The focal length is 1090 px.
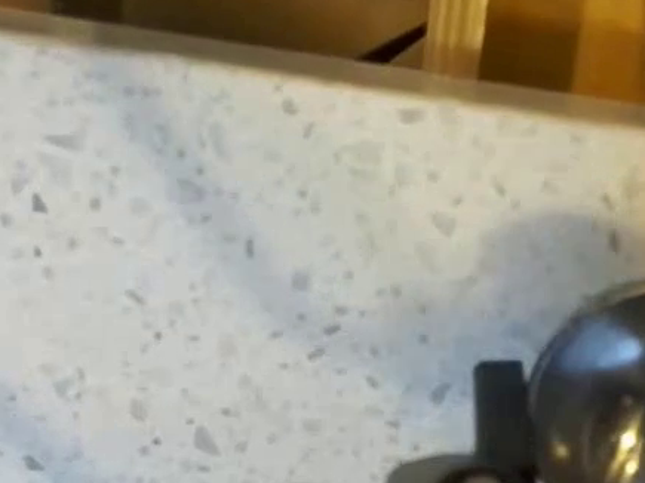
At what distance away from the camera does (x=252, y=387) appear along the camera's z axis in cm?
18.5

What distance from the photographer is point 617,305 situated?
0.15 meters

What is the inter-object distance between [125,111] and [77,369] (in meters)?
0.04

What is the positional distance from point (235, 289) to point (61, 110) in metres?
0.04

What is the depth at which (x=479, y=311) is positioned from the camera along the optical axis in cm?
17.4

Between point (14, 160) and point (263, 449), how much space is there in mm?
62

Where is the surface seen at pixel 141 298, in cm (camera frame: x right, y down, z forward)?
(-2.9, 1.0, 18.5)

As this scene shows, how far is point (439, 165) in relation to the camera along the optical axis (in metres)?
0.17

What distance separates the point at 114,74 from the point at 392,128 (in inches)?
1.72

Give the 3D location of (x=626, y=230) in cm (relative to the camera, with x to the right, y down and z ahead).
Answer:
(4.8, -0.2, 16.7)

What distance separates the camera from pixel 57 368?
19.1 cm

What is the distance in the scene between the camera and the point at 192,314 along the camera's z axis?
18.4cm

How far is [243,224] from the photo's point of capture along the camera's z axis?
17.8 centimetres

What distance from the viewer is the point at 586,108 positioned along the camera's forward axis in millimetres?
169

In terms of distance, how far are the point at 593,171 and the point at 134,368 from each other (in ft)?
0.27

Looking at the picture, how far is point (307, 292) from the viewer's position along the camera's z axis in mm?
179

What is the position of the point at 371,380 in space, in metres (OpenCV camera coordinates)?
(0.008, 0.023, 0.181)

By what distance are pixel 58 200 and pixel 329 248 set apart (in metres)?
0.04
